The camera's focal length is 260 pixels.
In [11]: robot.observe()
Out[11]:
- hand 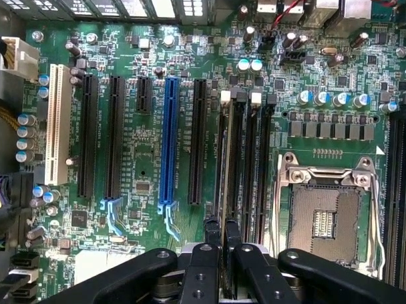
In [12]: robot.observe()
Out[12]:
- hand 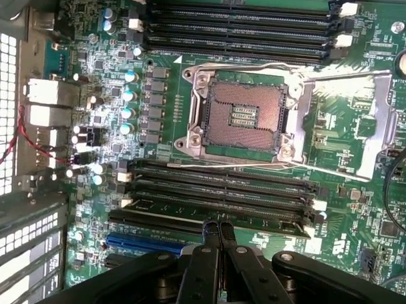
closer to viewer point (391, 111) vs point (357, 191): point (391, 111)
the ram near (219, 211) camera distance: 20.5 cm
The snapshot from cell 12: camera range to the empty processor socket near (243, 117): 20.3 cm
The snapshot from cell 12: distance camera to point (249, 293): 7.8 cm
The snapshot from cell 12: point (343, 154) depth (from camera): 19.7 cm
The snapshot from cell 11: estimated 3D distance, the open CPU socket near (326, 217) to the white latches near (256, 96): 10.2 cm
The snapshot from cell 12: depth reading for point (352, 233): 20.2 cm
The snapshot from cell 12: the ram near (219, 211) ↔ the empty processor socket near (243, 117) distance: 7.6 cm
